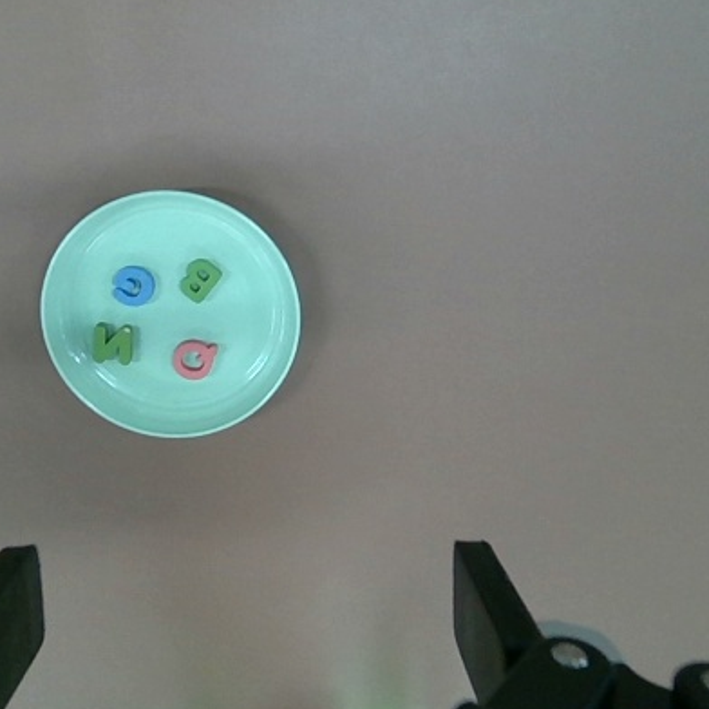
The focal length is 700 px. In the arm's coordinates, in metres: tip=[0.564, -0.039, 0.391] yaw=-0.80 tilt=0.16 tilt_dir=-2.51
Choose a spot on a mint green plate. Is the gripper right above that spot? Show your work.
Mint green plate: at (254, 299)
Going straight down, the gripper lands at: (285, 242)
Error right in the image: about -0.025 m
Error up in the image: about -0.044 m
Image right, in the arm's axes = (cos(yaw), sin(yaw)) = (cos(-0.80), sin(-0.80)) = (0.697, -0.717)
Image up, in the arm's axes = (-sin(yaw), cos(yaw)) = (0.717, 0.697)
Move = error right * image right + error up * image up = -0.025 * (0.697, -0.717) + (-0.044) * (0.717, 0.697) = (-0.049, -0.013) m
New position = tip + move = (0.564, -0.039) + (-0.049, -0.013) = (0.515, -0.052) m
Length of the move = sqrt((-0.049)^2 + (-0.013)^2) = 0.051 m
Lined up (within 0.02 m)? 0.051 >= 0.02, so no
